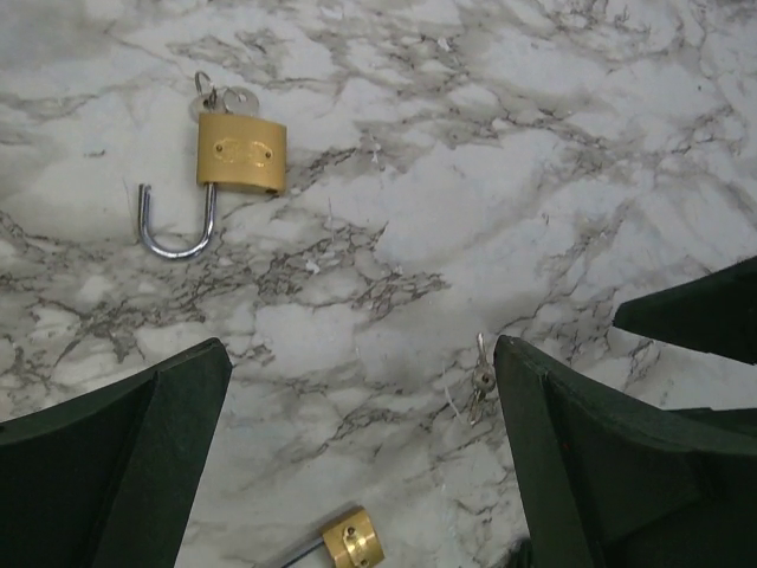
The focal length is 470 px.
What is the remaining forward travel for the fingers to reach the brass padlock located at column 240, row 148?
about 0.141 m
The brass padlock located at column 240, row 148, left or right of the fingertips, and how much?
left by 0.069 m
